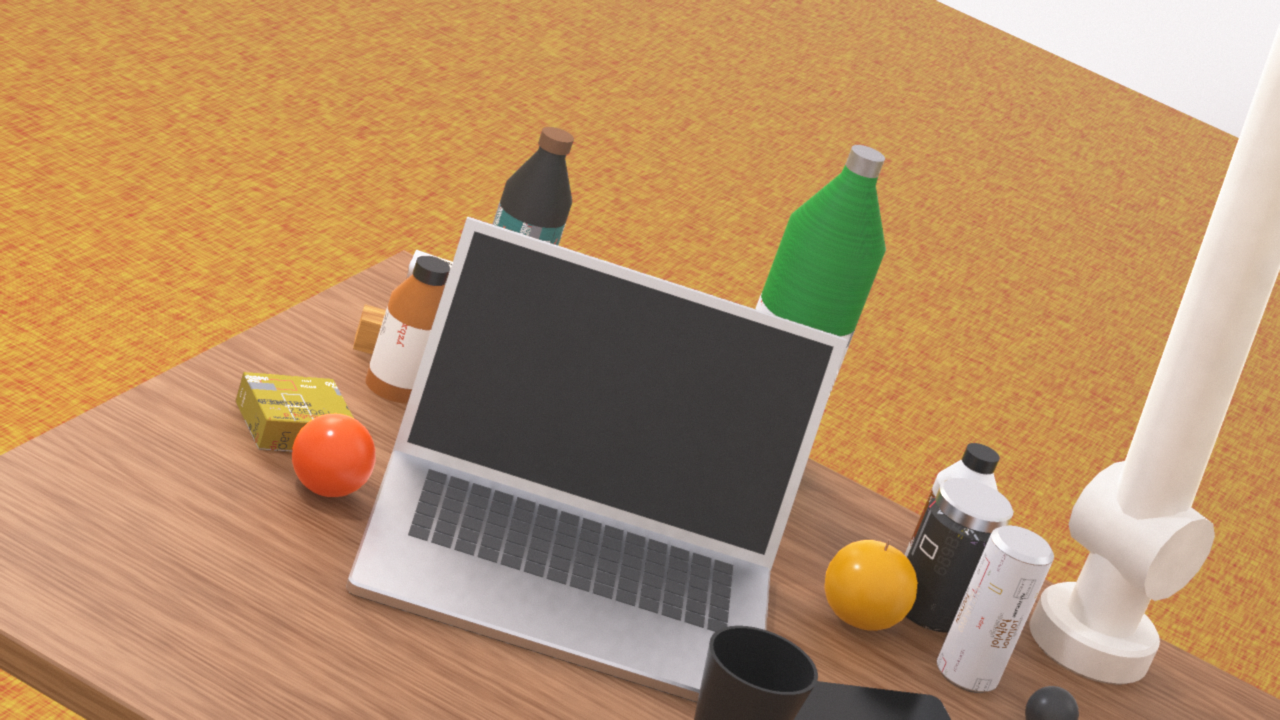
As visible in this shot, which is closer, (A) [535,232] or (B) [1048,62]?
(A) [535,232]

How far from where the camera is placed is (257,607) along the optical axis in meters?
2.020

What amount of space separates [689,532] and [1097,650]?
1.167ft

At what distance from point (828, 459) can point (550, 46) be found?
1.606m

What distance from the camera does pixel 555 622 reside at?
6.908 ft

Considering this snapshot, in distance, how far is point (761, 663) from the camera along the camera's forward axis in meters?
2.050

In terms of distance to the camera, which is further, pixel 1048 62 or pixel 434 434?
pixel 1048 62

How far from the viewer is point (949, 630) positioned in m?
2.297

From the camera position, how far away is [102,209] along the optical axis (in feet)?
14.651

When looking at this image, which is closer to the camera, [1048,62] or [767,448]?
[767,448]

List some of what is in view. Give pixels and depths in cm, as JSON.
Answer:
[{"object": "box", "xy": [285, 406], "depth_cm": 223.3}, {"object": "bottle", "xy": [407, 330], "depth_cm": 233.0}]

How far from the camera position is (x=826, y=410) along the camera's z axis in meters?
4.644

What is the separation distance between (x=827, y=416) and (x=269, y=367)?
2.367 meters

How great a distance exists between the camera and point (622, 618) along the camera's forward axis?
214.1 cm

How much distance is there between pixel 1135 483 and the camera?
7.399 feet

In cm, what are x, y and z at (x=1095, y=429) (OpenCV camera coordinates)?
(81.5, 12.4, 491.8)

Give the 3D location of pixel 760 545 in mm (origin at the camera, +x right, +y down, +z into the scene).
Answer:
(100, 154, 2280)

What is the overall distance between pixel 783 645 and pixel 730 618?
0.505 ft
